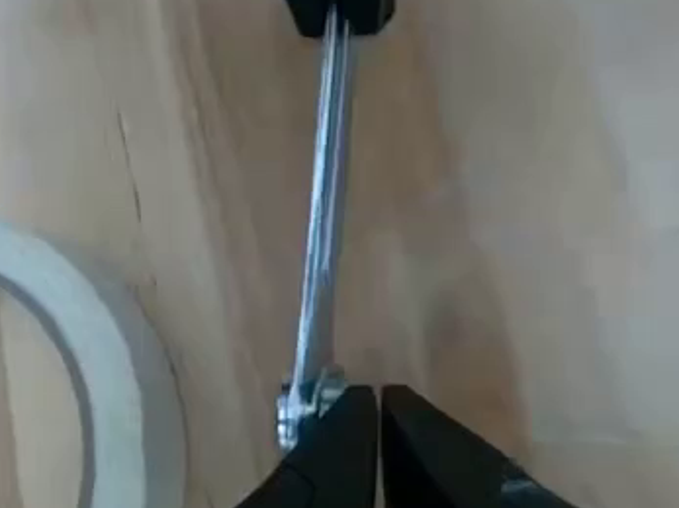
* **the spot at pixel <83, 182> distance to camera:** 14.2 centimetres.
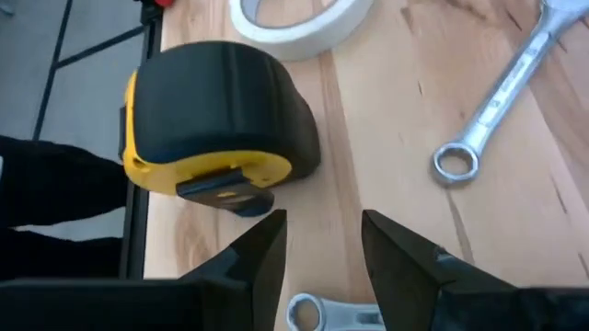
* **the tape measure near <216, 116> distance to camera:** 10.4 centimetres.
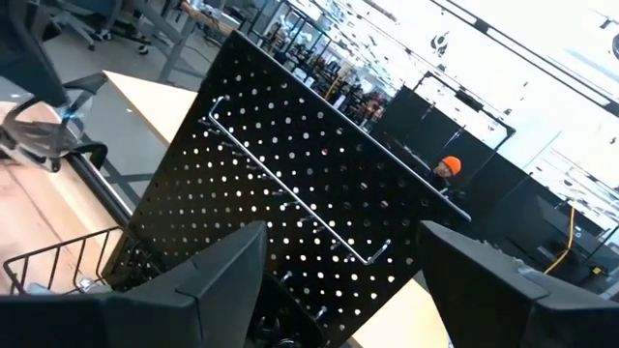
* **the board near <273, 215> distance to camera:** 33.7 centimetres.
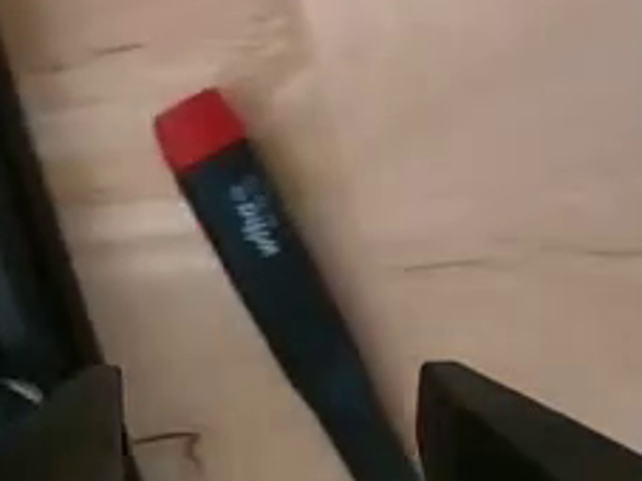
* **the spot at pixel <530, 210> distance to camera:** 14.6 centimetres.
